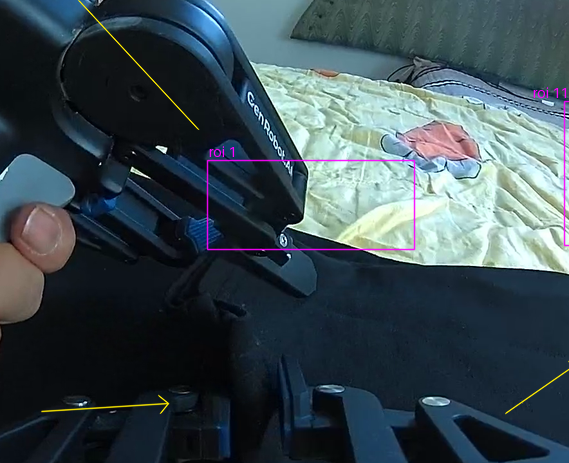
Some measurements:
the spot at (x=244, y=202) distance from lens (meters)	0.15
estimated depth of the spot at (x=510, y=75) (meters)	1.32
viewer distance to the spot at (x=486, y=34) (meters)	1.28
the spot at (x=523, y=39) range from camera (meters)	1.26
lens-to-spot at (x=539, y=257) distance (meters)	0.30
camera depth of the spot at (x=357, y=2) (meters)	1.34
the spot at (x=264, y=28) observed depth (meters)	1.47
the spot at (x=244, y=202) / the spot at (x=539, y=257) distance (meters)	0.25
